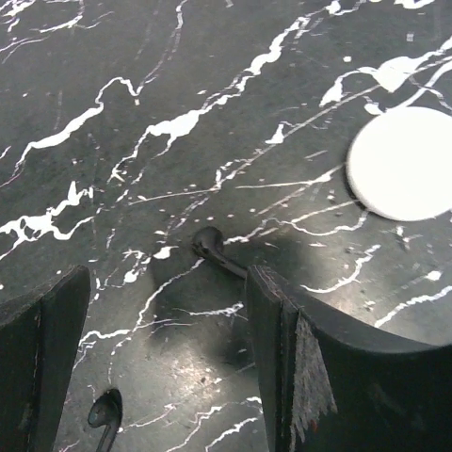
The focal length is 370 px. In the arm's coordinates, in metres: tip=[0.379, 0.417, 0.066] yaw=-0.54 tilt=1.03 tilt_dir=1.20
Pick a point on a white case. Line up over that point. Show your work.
White case: at (411, 162)
Going straight down, the gripper lands at: (190, 272)
Gap right in the image: about 0.102 m
Gap up in the image: about 0.047 m
Image right, in the arm's axes = (cos(yaw), sin(yaw)) = (cos(-0.54), sin(-0.54)) = (0.858, -0.514)
Image up, in the arm's axes = (-sin(yaw), cos(yaw)) = (0.514, 0.858)
Move = gap right * image right + gap up * image up = 0.102 * (0.858, -0.514) + 0.047 * (0.514, 0.858) = (0.112, -0.012) m
New position = tip + move = (0.379, 0.417) + (0.112, -0.012) = (0.491, 0.405) m
Distance to move = sqrt(0.112^2 + (-0.012)^2) = 0.113 m
Lined up to begin with (within 0.02 m)? 0.113 >= 0.02, so no
